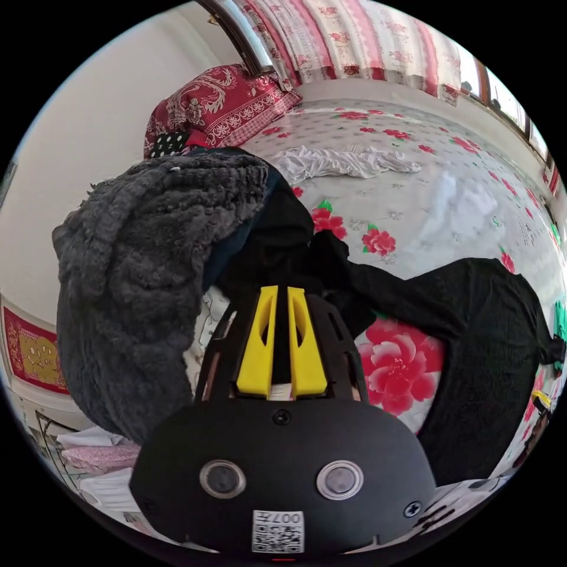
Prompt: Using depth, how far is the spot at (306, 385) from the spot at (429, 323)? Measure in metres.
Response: 0.356 metres

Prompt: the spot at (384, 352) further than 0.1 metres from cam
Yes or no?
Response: Yes

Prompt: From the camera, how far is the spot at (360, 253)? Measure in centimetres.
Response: 38.3 centimetres

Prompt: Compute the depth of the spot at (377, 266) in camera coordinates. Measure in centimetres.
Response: 35.5 centimetres

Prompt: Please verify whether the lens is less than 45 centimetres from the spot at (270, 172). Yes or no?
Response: Yes

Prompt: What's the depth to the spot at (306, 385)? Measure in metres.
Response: 0.061 metres

